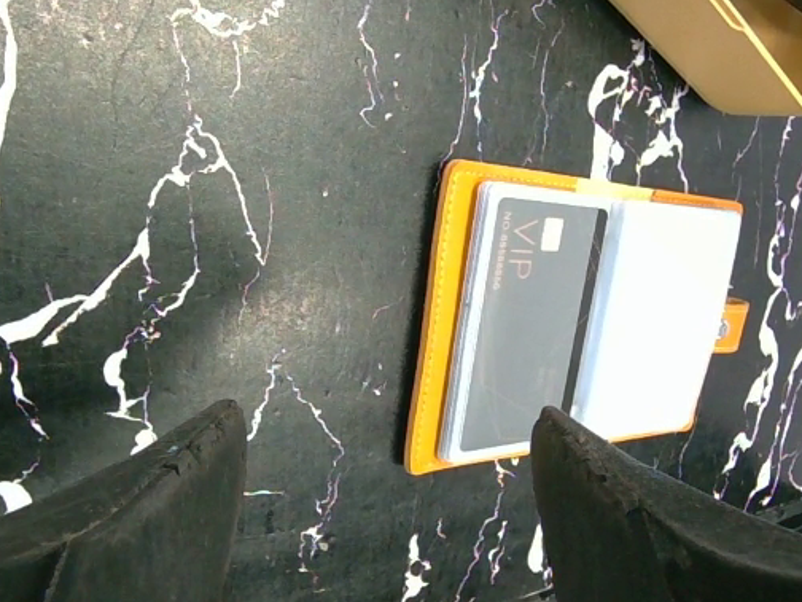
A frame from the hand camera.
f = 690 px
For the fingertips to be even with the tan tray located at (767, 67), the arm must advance 0.127 m.
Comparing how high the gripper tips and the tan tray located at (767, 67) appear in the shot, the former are lower.
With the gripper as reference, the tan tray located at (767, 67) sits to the right.
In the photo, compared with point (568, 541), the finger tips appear higher.
